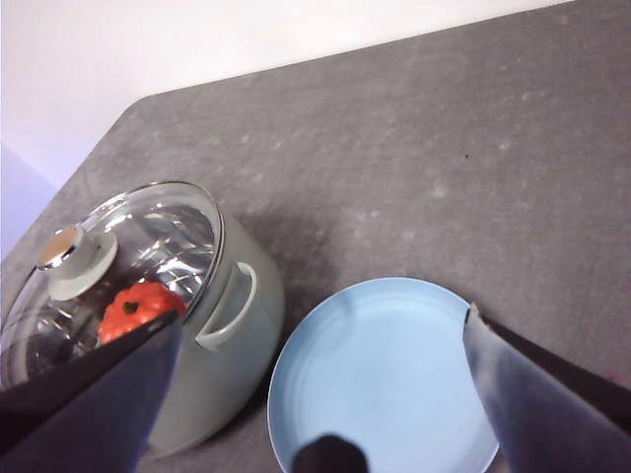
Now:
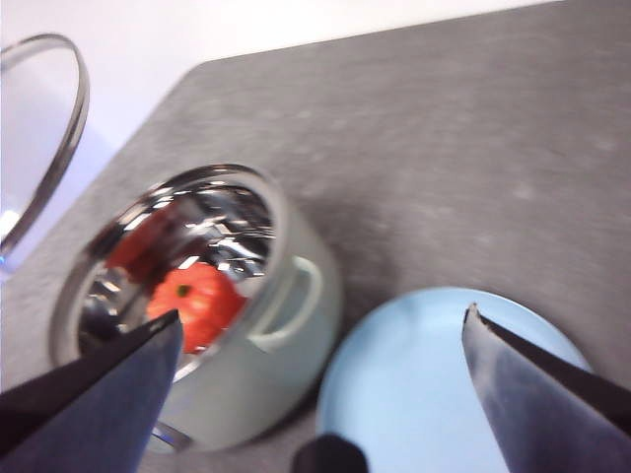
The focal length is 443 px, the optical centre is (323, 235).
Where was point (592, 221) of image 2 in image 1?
[495, 210]
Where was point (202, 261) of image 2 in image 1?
[150, 281]
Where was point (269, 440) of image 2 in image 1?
[226, 441]
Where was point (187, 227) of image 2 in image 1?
[136, 251]
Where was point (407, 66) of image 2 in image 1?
[335, 89]
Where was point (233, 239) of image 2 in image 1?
[179, 259]
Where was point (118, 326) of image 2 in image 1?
[73, 348]
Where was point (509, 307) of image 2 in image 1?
[428, 290]
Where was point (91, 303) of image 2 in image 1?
[43, 329]
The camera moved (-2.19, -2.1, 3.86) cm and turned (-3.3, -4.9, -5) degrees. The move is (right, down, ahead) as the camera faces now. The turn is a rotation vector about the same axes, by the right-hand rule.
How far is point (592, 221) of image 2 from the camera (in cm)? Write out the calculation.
In image 1: (495, 210)
Lens distortion: small
With the camera's turn undone = (495, 210) rotated by (3.3, 4.9, 5) degrees = (544, 200)
Shift in x = 544 - 592 = -48 px
Pixels from centre = 544 - 323 = 221 px
Depth = (focal length · move right - pixels from centre · move ahead) / shift = (443 · (-2.19) - 221 · 3.86) / (-48) = (-970.17 - 853.06) / (-48) = -1823.23 / (-48) = 38.0 cm
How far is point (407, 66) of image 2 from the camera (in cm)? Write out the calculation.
In image 1: (335, 89)
Lens distortion: small
With the camera's turn undone = (335, 89) rotated by (3.3, 4.9, 5) degrees = (388, 62)
Shift in x = 388 - 407 = -19 px
Pixels from centre = 388 - 323 = 65 px
Depth = (focal length · move right - pixels from centre · move ahead) / shift = (443 · (-2.19) - 65 · 3.86) / (-19) = (-970.17 - 250.9) / (-19) = -1221.07 / (-19) = 64.3 cm
